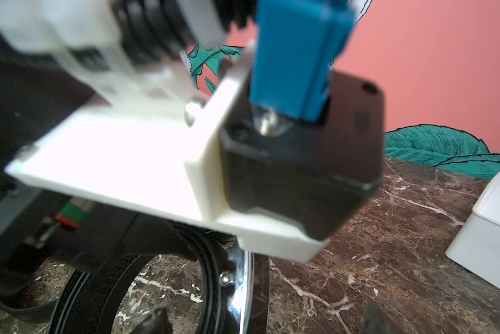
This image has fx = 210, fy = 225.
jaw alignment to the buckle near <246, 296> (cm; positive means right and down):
-1, 0
